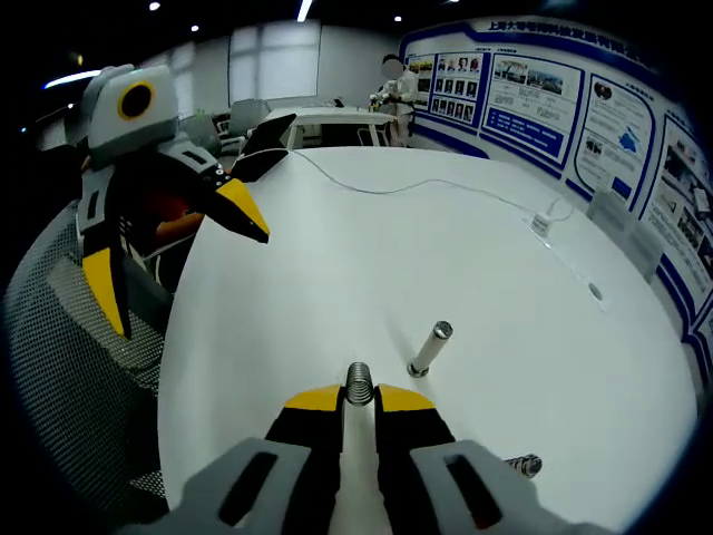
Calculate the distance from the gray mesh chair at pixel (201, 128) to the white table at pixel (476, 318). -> 96.4 inches
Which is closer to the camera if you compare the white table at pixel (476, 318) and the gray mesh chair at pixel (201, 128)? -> The white table
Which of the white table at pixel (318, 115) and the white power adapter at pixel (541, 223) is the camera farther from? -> The white table
